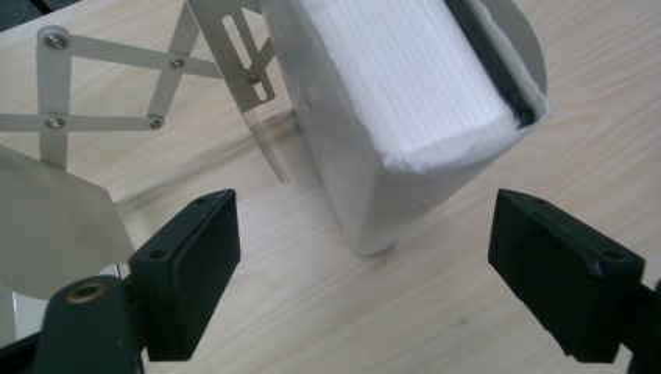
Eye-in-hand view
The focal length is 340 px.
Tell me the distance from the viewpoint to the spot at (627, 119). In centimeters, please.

around 29.7 centimeters

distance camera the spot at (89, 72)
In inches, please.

around 12.7 inches

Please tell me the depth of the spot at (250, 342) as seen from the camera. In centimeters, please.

around 25.6 centimeters

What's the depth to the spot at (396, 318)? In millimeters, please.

around 258 millimeters

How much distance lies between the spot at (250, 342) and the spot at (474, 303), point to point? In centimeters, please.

around 17.5 centimeters

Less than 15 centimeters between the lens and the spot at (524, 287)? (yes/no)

yes

